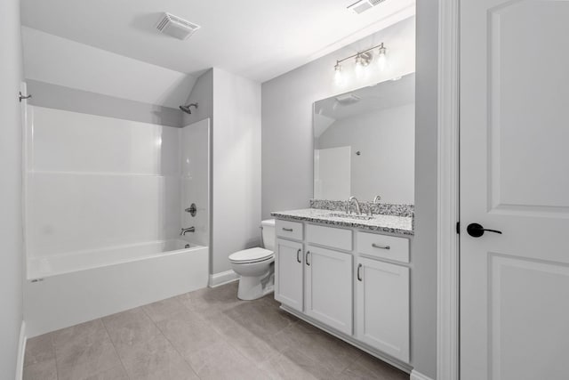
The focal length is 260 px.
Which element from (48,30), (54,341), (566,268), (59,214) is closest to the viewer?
(566,268)

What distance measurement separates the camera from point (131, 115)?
3.23 meters

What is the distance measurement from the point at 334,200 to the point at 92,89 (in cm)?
296

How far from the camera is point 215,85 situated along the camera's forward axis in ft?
9.86

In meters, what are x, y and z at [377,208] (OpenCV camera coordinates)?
(0.80, 0.16, 2.23)

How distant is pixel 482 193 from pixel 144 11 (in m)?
2.61

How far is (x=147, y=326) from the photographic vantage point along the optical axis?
7.01 feet

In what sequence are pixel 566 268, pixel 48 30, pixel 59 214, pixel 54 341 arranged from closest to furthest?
pixel 566 268, pixel 54 341, pixel 48 30, pixel 59 214

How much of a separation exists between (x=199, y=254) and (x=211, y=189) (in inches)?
29.7

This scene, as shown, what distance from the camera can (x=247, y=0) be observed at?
6.31 feet

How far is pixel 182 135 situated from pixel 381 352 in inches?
131

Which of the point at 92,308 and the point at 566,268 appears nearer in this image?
the point at 566,268

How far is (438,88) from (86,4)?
2518mm

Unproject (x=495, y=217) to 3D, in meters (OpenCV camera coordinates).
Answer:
(0.96, 0.13, 1.18)

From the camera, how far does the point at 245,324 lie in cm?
216

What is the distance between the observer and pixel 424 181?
54.9 inches

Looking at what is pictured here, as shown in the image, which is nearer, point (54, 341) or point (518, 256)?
point (518, 256)

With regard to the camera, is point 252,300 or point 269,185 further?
point 269,185

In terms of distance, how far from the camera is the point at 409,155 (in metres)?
2.03

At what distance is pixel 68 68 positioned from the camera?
8.65 feet

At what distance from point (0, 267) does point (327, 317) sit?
1.77 metres

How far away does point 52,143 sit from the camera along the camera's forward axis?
2719mm

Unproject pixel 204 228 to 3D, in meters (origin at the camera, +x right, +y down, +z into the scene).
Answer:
(-0.94, 0.45, 3.06)
